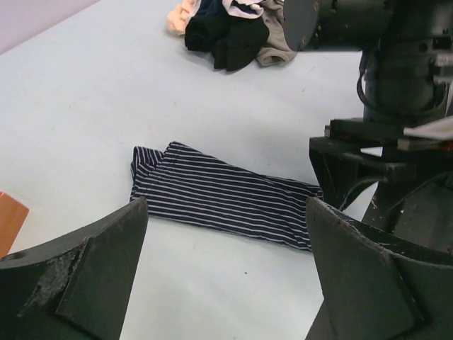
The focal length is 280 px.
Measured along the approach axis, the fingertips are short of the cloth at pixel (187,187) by 0.126m.
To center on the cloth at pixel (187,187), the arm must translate left.
